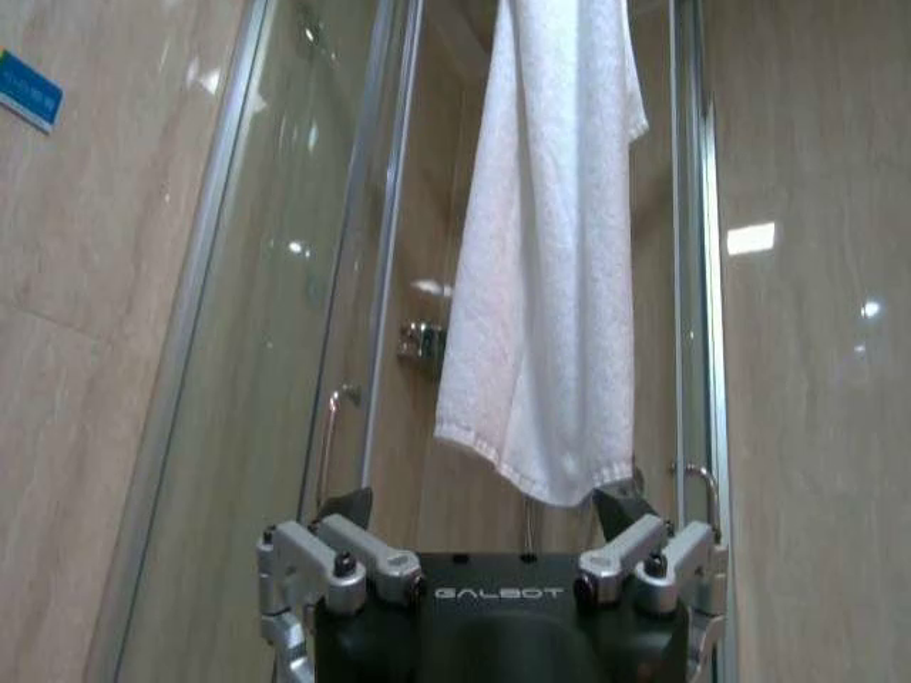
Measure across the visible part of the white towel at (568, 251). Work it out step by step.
True size ~ 19.9 cm
Edges: (461, 246), (630, 254)
Size in pixels = sqrt((630 - 461)**2 + (254 - 246)**2) = 169 px
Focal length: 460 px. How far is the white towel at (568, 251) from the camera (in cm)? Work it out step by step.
Distance = focal length * true size / size in pixels = 460 * 19.9 / 169 = 54.2 cm
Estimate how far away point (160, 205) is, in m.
0.859
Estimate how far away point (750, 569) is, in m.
1.024
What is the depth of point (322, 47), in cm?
118.0
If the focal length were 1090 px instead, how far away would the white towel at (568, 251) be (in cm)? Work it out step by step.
Distance = focal length * true size / size in pixels = 1090 * 19.9 / 169 = 128.3 cm
